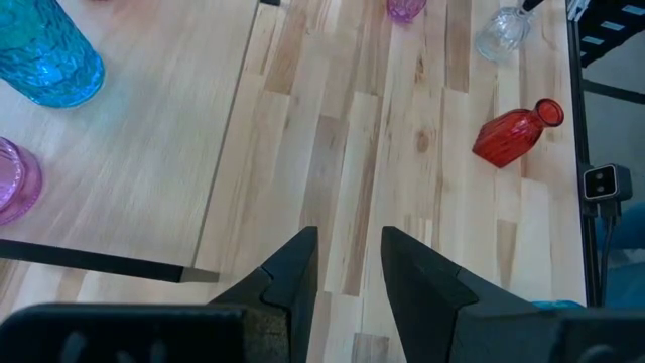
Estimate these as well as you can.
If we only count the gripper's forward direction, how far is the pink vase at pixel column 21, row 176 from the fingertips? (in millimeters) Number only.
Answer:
116
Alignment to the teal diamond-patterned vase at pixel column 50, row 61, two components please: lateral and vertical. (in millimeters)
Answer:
194 left, then 59 up
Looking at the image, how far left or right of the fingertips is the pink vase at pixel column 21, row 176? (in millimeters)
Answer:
221 left
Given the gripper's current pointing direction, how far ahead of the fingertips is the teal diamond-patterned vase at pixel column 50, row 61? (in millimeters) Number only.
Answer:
134
